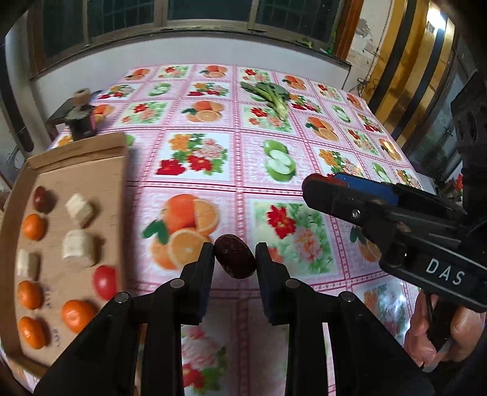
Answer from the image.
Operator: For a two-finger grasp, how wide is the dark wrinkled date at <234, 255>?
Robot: 0.02 m
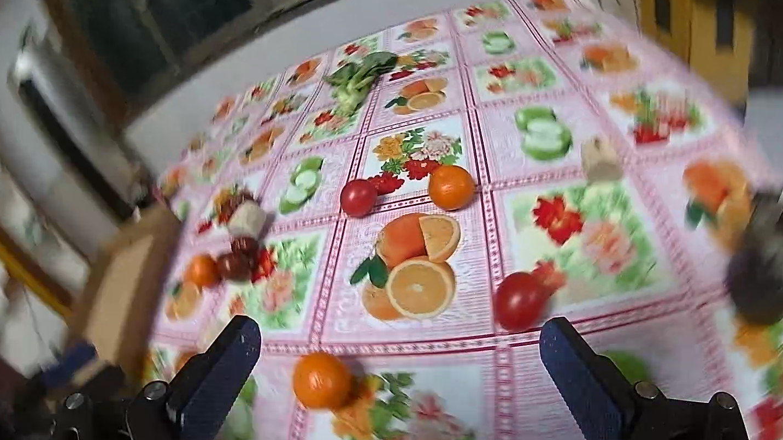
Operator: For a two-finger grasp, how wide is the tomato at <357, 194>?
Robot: 0.03 m
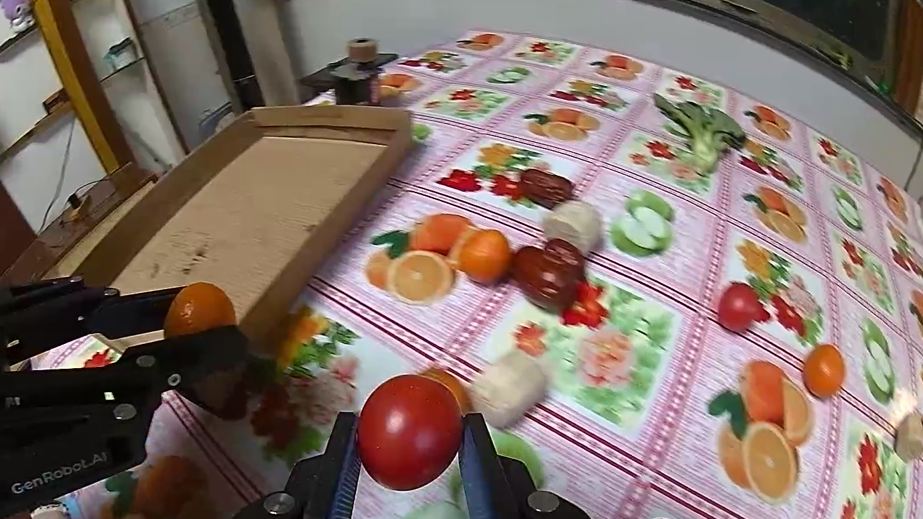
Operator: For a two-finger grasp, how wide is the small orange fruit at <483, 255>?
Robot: 0.03 m
